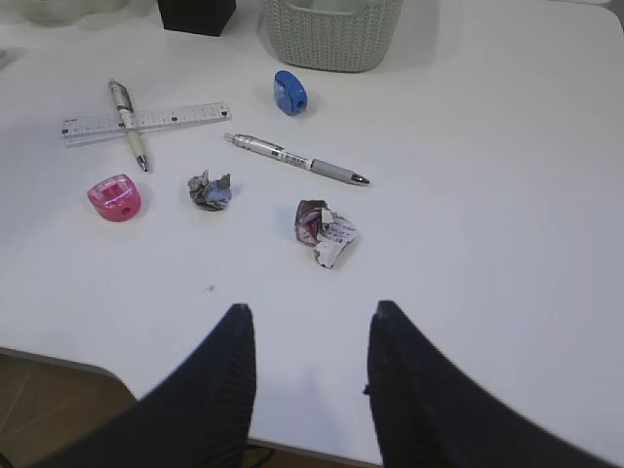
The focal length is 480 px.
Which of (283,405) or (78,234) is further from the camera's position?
(78,234)

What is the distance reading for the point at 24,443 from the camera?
2.867 feet

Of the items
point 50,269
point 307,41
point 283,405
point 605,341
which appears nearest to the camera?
point 283,405

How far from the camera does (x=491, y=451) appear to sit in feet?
0.202

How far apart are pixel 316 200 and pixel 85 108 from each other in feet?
0.923

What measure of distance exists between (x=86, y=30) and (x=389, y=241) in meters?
0.463

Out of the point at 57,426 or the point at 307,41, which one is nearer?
the point at 307,41

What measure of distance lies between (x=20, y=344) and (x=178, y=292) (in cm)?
11.4

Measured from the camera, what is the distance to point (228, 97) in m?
0.514

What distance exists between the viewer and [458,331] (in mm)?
352

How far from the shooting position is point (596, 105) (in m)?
0.506

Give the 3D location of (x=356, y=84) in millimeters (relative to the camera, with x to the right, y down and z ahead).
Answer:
(47, -145, 528)

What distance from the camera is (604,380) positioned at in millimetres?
330

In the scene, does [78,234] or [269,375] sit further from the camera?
[78,234]

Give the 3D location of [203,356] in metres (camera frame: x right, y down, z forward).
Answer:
(-0.021, 0.026, 0.090)

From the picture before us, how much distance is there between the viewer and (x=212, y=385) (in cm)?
8.0

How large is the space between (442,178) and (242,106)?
21.9 centimetres

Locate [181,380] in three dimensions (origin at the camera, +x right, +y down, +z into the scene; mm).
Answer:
(-22, 28, 81)

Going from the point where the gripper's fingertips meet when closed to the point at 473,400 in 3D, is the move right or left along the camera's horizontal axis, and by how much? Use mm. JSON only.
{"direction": "right", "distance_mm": 26}

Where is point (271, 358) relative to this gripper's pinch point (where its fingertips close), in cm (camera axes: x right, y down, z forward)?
(-2.9, 7.6, 21.9)

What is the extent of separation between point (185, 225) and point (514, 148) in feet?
1.044

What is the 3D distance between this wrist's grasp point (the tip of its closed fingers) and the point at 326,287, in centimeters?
25.5

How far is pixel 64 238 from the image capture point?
1.321ft

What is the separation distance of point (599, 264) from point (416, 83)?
26.1cm

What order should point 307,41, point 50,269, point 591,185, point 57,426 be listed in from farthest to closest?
point 57,426
point 307,41
point 591,185
point 50,269

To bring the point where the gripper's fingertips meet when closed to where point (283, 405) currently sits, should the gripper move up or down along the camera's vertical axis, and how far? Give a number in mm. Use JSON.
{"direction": "down", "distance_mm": 101}

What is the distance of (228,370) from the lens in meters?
0.086
